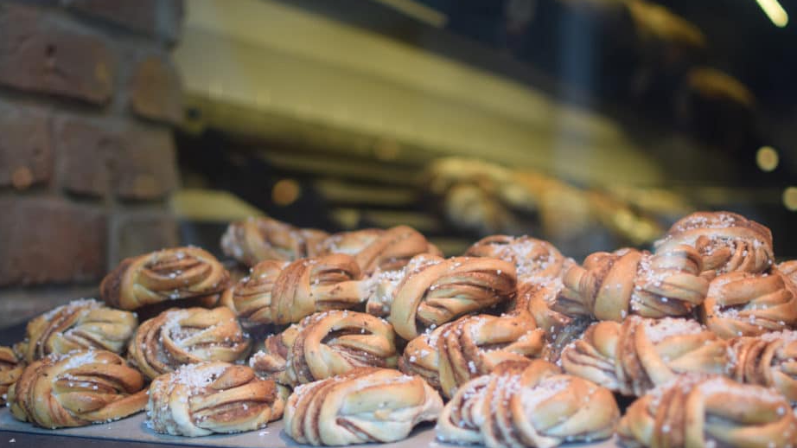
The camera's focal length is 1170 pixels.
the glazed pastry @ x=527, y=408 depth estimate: 80 cm
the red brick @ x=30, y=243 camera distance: 120 cm
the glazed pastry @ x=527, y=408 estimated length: 12 cm
